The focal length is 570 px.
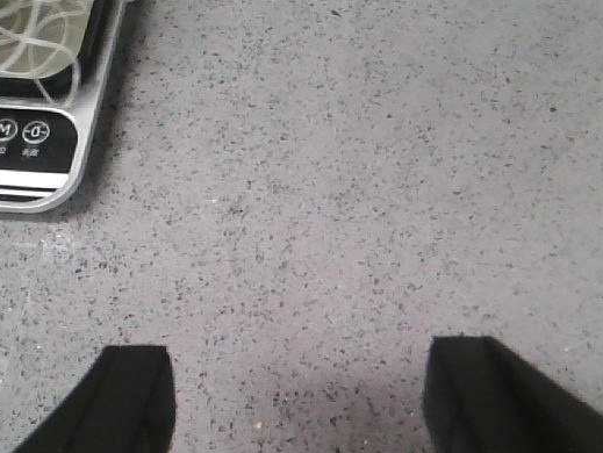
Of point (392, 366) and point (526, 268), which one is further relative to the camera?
point (526, 268)

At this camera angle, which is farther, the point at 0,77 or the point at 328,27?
the point at 328,27

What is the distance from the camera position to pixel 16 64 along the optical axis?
258 mm

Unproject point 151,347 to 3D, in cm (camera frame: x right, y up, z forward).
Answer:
(-2.9, -2.3, 10.9)

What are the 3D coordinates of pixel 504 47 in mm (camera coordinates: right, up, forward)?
(111, 98, 319)

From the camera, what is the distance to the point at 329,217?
10.58 inches

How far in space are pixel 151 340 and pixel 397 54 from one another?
0.20 metres

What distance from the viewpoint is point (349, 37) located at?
0.32 metres

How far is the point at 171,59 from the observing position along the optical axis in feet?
1.01

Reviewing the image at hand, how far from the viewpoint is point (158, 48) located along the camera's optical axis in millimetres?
311

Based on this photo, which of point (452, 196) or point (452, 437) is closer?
point (452, 437)

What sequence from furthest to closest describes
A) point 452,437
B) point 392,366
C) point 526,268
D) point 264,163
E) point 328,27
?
point 328,27 > point 264,163 > point 526,268 > point 392,366 > point 452,437

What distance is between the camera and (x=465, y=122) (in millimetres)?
296

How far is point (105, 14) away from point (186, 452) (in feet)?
0.70

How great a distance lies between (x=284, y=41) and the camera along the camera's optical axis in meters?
0.32

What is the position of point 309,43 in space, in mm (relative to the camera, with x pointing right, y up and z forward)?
(4, 101, 316)

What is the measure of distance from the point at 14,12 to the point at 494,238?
0.25m

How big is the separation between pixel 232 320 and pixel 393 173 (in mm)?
106

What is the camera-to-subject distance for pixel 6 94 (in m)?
0.26

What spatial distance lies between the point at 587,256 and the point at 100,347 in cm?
21.8

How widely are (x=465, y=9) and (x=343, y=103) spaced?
98mm

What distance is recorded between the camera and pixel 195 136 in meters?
0.29

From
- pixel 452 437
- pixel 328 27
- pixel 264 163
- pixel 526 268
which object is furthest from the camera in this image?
pixel 328 27
